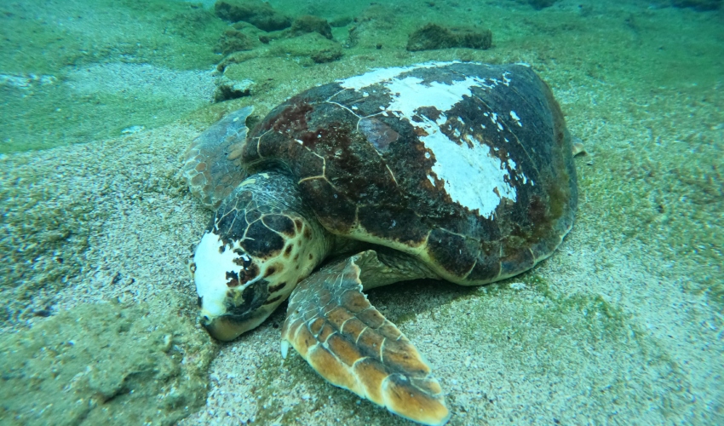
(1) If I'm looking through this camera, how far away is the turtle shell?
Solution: 66.1 cm
